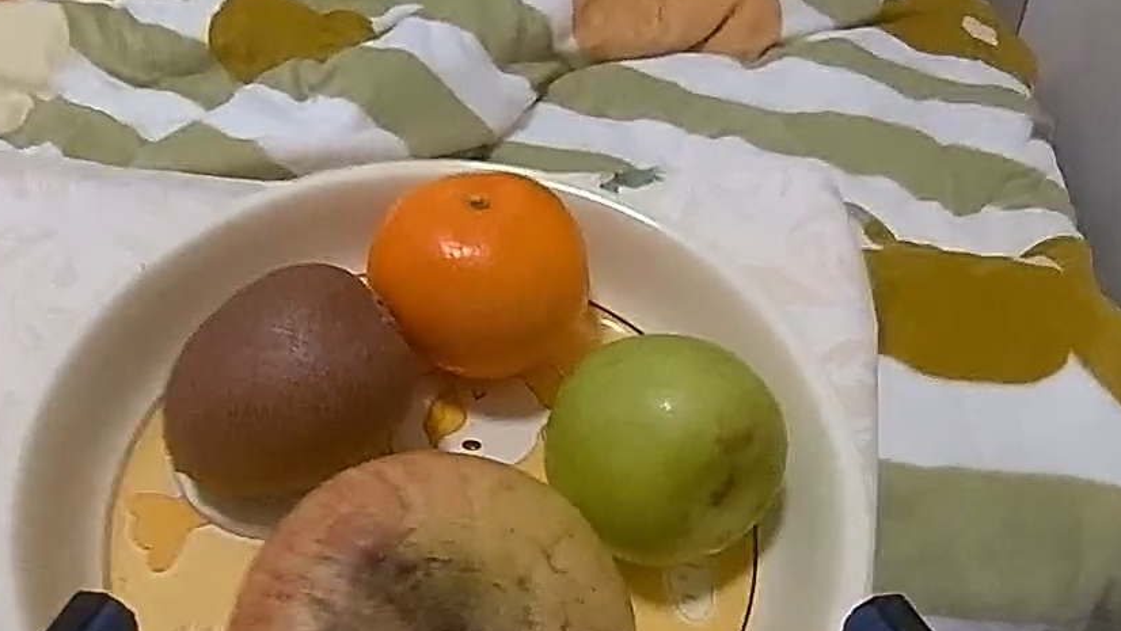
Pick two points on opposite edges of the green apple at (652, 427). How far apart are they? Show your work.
Real size: about 5.3 cm
Endpoints: (586, 355), (751, 534)
Apparent size = sqrt((751 - 586)^2 + (534 - 355)^2) = 243 px
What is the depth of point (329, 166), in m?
0.524
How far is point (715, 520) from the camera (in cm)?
16.6
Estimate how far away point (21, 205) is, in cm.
28.4
